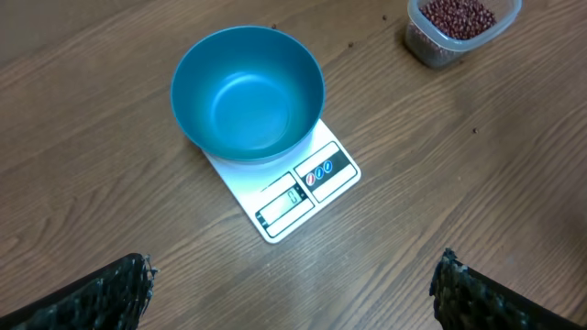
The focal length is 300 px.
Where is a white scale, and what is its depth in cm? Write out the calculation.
Position in the image: (284, 188)
Edge pixels: (238, 200), (332, 134)
Apparent span = √((332 - 238)² + (200 - 134)²) = 115 px
Actual span ≈ 15.1 cm
Distance from the camera = focal length × actual span / apparent span = 300 × 15.1 / 115 = 39.4 cm
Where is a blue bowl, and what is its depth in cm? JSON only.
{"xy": [249, 87], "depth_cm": 39.3}
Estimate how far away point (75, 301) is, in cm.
6.5
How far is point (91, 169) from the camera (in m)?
0.39
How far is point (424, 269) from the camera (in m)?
0.37
